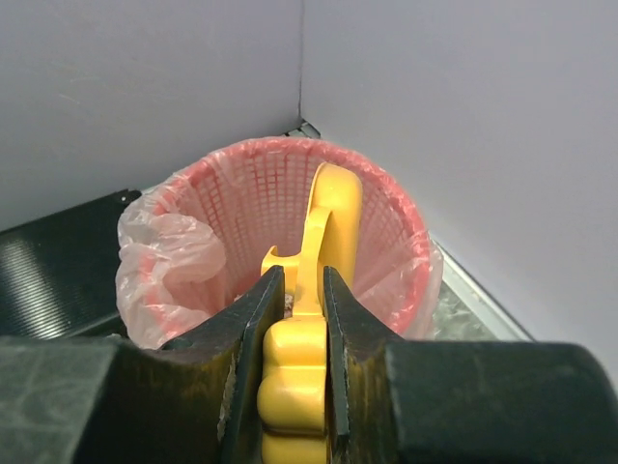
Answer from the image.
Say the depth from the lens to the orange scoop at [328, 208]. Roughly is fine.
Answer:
8 inches
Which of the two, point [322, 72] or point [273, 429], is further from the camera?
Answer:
point [322, 72]
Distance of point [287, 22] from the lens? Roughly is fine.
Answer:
24 inches
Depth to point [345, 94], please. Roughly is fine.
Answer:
25 inches
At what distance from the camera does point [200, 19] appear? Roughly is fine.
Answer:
21 inches
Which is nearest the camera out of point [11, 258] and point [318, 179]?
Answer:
point [318, 179]
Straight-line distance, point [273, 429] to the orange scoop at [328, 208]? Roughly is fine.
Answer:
5 inches
